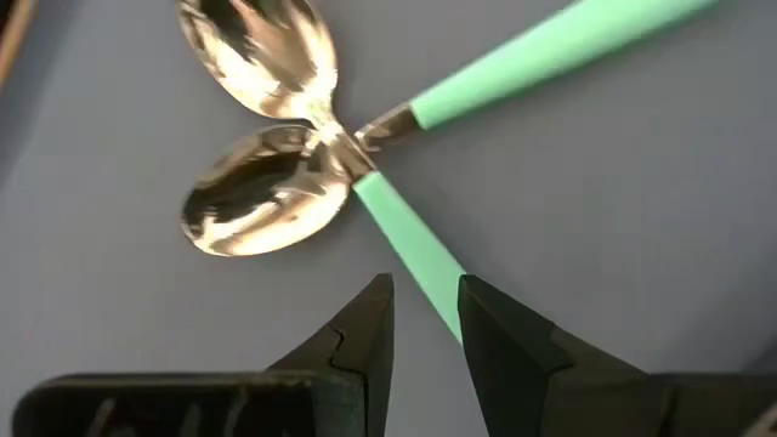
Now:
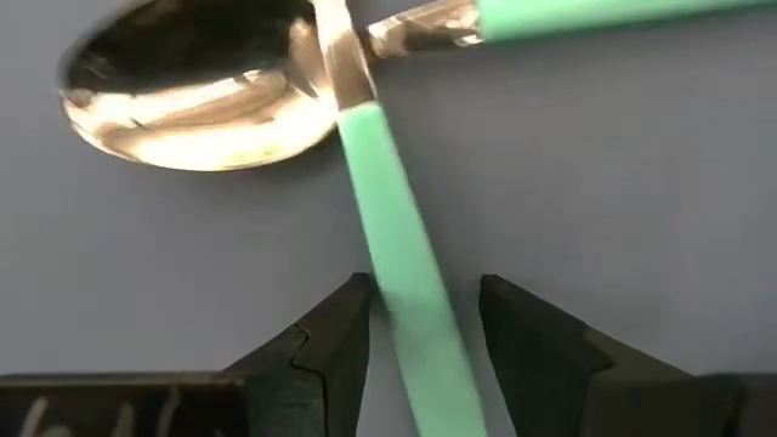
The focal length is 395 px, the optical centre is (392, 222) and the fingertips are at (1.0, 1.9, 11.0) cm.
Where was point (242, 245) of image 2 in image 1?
[304, 297]
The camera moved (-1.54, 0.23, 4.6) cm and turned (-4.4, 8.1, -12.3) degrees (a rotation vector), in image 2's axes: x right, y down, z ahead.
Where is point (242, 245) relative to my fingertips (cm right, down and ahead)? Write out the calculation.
In image 1: (304, 297)
Lens distortion: small
With the camera's turn undone = (304, 297) rotated by (4.4, -8.1, 12.3) degrees = (233, 242)
Parallax in x = 233 − 242 = -9 px, too small to triangulate
Estimated depth ≈ 10.2 cm
Right of the camera = (x − centre x) × depth ÷ focal length = (242 − 392) × 10.2 ÷ 395 = -3.9 cm
Down from the camera = (y − centre y) × depth ÷ focal length = (245 − 222) × 10.2 ÷ 395 = 0.6 cm
From the fingertips = (right, down, depth) − fingertips = (-3.9, 0.6, 10.2) − (1.0, 1.9, 11.0) = (-4.9, -1.3, -0.8) cm
Between the fingers? maybe
